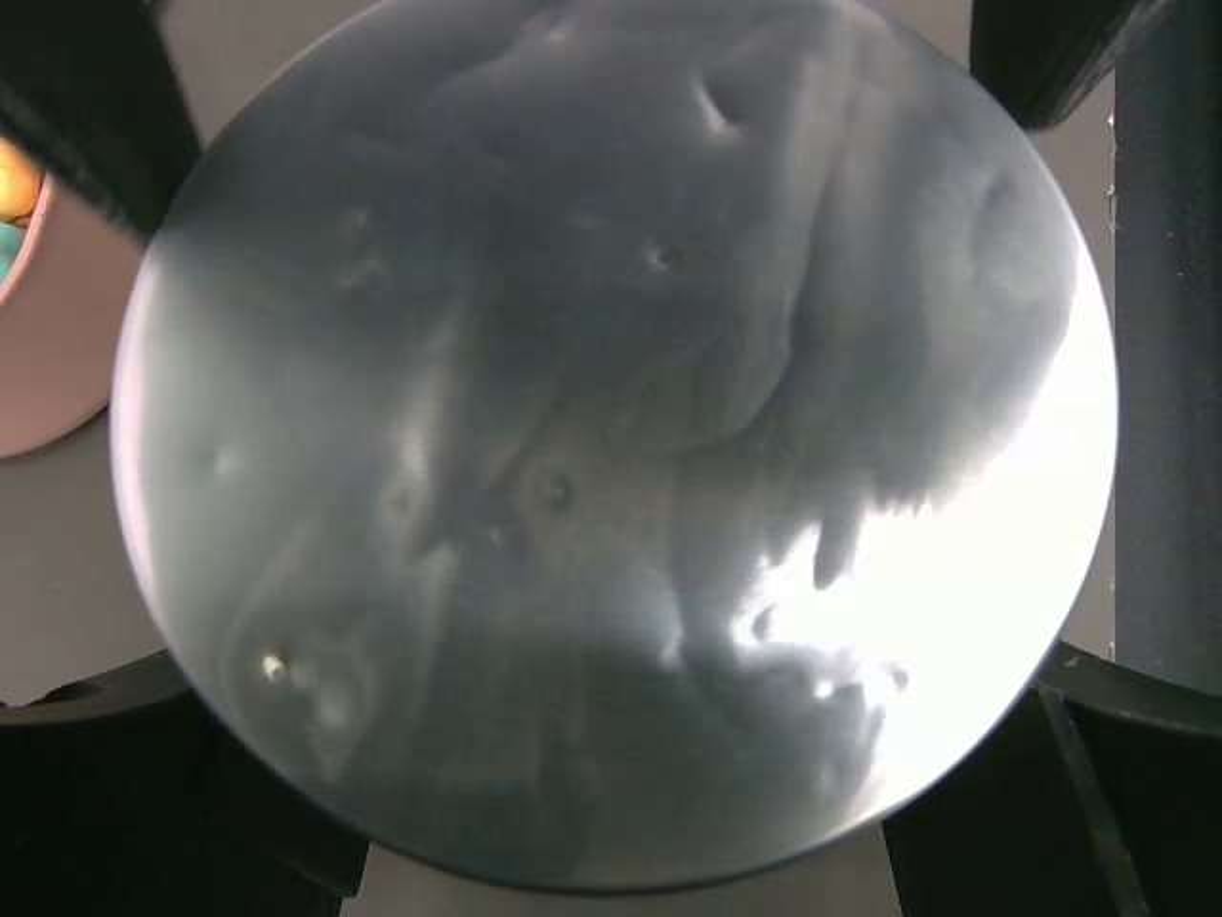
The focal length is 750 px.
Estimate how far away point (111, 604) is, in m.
0.158
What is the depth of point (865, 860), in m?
0.138
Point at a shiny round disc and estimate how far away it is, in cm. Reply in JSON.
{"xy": [617, 392], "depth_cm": 6.1}
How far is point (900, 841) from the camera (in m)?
0.105
